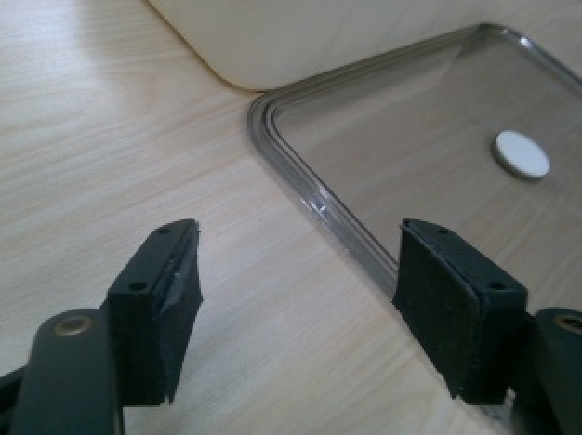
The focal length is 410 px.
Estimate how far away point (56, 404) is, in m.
0.051
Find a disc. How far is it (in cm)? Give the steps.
Location: (519, 155)
Edges: (495, 139), (546, 173)
Span in pixels = sqrt((546 - 495)**2 + (173 - 139)**2) = 61 px
Real span ~ 3.6 cm
Distance = focal length * real span / span in pixels = 410 * 3.6 / 61 = 24.2 cm
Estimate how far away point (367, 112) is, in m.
0.233
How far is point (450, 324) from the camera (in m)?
0.079
